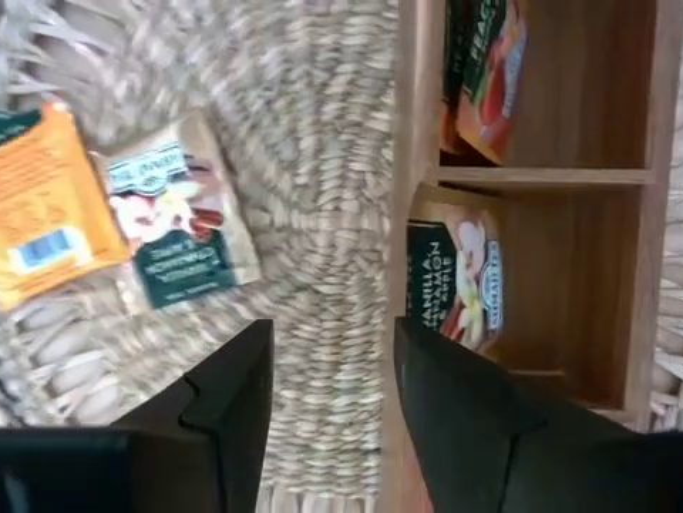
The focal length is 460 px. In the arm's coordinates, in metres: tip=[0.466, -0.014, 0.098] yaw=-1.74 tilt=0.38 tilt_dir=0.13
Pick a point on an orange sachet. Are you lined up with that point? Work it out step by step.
Orange sachet: pixel (22, 185)
Where the gripper would land: (343, 307)
Error right in the image ≈ -0.139 m
Error up in the image ≈ 0.052 m
Image right, in the arm's axes = (cos(yaw), sin(yaw)) = (cos(-1.74), sin(-1.74)) = (-0.168, -0.986)
Image up, in the arm's axes = (-sin(yaw), cos(yaw)) = (0.986, -0.168)
Move = error right × image right + error up × image up = -0.139 × (-0.168, -0.986) + 0.052 × (0.986, -0.168) = (0.075, 0.128) m
New position = tip + move = (0.466, -0.014) + (0.075, 0.128) = (0.541, 0.114) m
Distance to move = √(0.075² + 0.128²) = 0.148 m
Lined up (within 0.02 m)? 0.148 ≥ 0.02, so no
